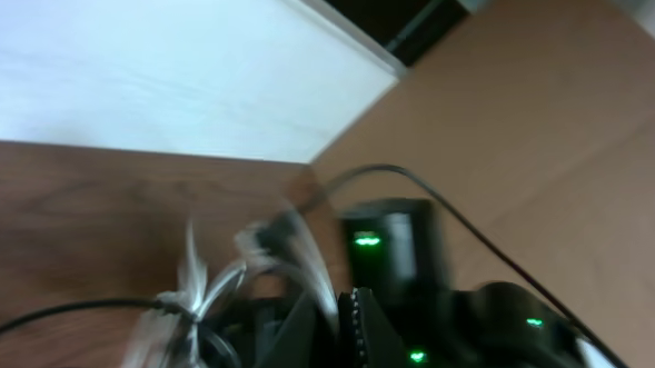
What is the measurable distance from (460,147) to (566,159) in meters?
0.215

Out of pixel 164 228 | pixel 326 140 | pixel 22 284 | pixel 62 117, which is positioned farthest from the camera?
pixel 326 140

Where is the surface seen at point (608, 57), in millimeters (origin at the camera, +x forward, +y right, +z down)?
(683, 551, -248)

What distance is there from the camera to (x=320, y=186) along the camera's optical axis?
105.5 cm

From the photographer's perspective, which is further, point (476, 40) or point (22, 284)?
point (476, 40)

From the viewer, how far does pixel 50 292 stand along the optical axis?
41.6 cm

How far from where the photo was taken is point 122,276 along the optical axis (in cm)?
48.6

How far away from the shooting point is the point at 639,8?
1640 mm

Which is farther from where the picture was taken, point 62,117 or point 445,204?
point 445,204

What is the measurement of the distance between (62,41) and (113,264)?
0.915 feet

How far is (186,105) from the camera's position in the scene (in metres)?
0.602

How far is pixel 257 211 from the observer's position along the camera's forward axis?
0.775m

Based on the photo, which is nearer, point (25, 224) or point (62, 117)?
point (25, 224)

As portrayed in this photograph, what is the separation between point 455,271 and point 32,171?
819 mm

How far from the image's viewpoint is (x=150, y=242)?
54.6cm

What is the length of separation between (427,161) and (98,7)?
2.323ft

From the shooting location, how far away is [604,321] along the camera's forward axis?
697 millimetres

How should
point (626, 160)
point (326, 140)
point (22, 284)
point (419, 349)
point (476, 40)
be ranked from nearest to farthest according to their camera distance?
point (419, 349)
point (22, 284)
point (626, 160)
point (476, 40)
point (326, 140)

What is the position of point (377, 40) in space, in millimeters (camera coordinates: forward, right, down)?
(800, 112, -321)

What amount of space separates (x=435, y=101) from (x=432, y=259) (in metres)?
0.714

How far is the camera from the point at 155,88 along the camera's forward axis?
1.770 ft

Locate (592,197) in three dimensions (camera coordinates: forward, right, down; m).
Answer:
(0.706, 0.532, 0.027)

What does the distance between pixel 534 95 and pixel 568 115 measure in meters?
0.079
